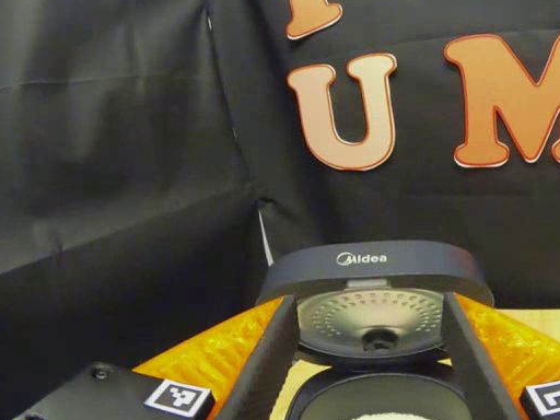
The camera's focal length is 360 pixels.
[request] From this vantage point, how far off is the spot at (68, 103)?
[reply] approximately 668 millimeters
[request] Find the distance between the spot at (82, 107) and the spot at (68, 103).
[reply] approximately 41 millimeters
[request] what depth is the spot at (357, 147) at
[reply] approximately 856 millimeters
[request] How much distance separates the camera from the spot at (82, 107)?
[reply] approximately 701 millimeters
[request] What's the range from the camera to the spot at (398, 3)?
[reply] approximately 641 millimeters
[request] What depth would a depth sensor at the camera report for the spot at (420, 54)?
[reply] approximately 647 millimeters
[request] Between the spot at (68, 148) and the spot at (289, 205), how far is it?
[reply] approximately 701 millimeters
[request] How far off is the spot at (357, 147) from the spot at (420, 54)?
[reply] approximately 311 millimeters
